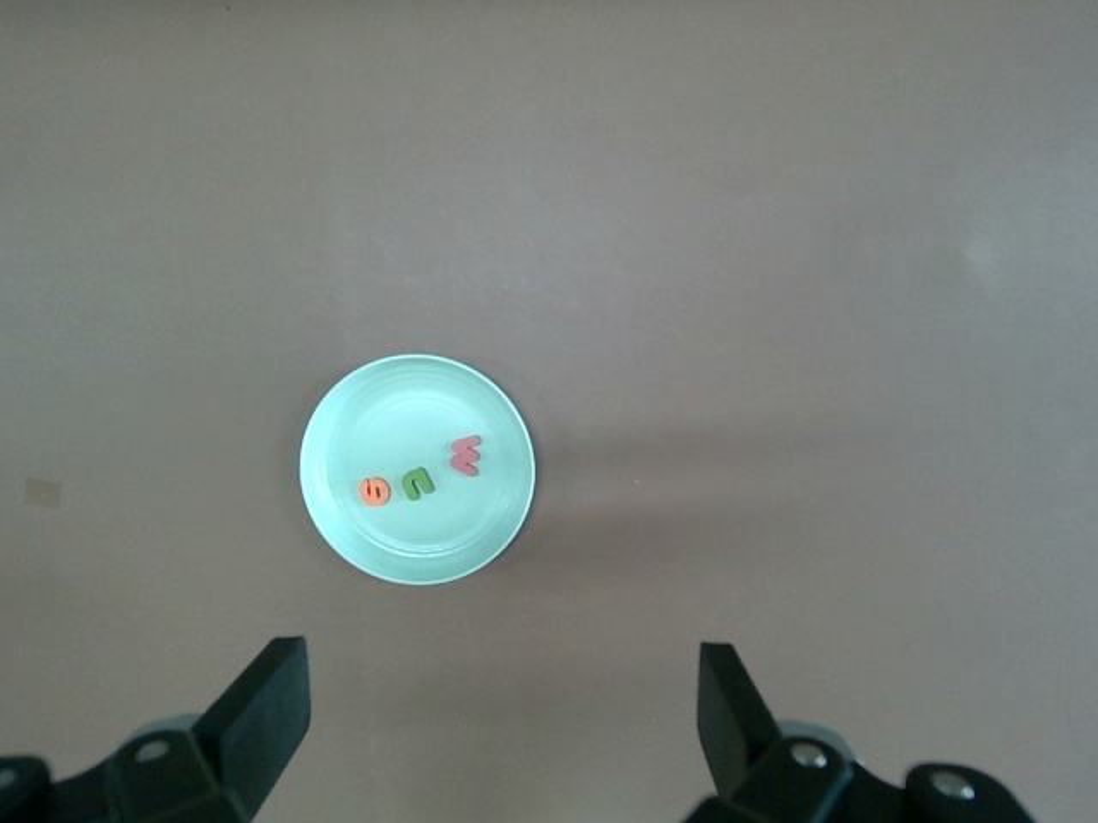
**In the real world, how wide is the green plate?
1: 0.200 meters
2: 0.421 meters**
1

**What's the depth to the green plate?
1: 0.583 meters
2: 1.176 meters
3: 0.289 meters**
1

